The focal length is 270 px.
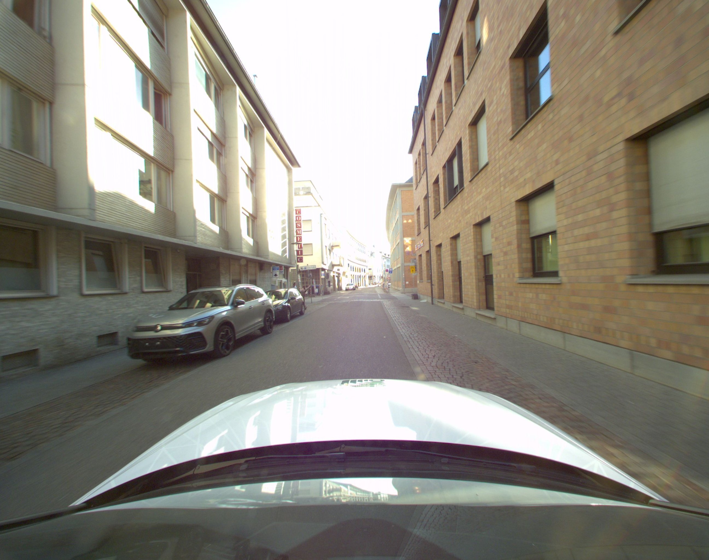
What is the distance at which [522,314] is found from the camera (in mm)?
6896

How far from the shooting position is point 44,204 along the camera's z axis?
18.5 ft

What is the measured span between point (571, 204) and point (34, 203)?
35.1 feet

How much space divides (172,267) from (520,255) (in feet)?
37.1

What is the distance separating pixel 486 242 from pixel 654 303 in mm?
6223

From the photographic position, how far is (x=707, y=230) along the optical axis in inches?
138

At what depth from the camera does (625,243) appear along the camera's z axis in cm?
403

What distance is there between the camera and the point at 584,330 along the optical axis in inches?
192

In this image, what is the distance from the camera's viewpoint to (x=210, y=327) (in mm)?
5580

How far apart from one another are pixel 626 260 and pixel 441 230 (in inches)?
418

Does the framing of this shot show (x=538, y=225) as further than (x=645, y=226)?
Yes

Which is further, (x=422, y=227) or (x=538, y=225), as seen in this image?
(x=422, y=227)

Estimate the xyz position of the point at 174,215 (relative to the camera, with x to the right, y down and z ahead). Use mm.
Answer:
(-6648, -2227, 9540)

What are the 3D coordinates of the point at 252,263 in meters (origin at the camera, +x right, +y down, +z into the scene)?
(-6.51, -0.89, 16.15)

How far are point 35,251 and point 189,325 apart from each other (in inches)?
156

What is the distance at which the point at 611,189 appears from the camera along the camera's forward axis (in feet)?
13.8

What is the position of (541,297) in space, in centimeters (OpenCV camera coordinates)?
(417, 43, 608)

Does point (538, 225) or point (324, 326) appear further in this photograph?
point (324, 326)

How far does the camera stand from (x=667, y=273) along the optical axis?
379 centimetres

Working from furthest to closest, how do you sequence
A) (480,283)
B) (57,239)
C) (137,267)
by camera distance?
(480,283) > (137,267) > (57,239)

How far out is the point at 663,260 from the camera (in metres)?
3.81

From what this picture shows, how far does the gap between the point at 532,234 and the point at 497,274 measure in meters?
1.63

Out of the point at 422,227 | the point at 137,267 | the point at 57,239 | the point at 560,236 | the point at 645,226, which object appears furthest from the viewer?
the point at 422,227
